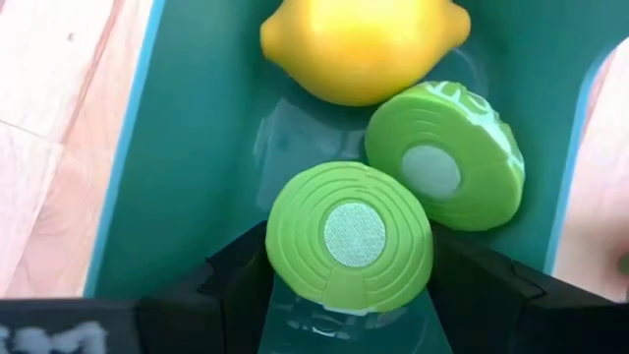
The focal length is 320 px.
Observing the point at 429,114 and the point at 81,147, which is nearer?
the point at 429,114

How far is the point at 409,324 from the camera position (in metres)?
0.12

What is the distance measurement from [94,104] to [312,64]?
9.6 centimetres

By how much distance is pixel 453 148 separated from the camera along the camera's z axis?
8.7 cm

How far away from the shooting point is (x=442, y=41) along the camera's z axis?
91 millimetres

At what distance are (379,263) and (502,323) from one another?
3.2cm

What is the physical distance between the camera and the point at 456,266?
3.17 inches

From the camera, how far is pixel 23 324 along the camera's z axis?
1.43 inches

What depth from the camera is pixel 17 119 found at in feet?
0.42

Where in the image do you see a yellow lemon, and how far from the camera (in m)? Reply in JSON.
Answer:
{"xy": [364, 44], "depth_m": 0.082}

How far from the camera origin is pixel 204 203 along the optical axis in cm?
10.3

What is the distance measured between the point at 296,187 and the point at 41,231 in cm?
11.1

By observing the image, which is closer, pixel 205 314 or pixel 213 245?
pixel 205 314

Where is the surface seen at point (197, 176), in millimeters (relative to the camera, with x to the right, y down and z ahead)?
(-36, -1, 97)

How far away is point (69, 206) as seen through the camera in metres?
0.13

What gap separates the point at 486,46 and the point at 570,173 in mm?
57

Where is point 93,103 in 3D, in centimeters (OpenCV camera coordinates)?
(-8.8, -3.0, 12.6)

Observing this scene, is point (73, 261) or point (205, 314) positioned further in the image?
point (73, 261)
